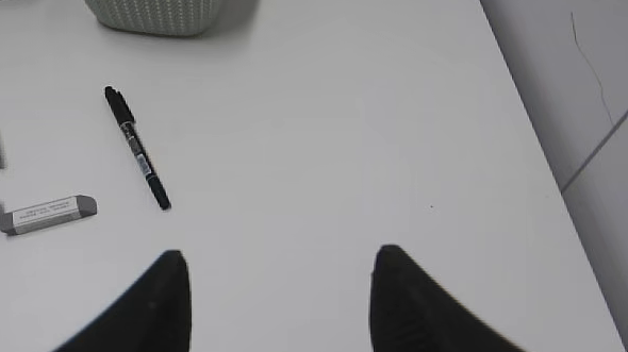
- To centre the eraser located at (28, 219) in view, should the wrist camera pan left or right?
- left
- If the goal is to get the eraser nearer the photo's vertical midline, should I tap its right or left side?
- left
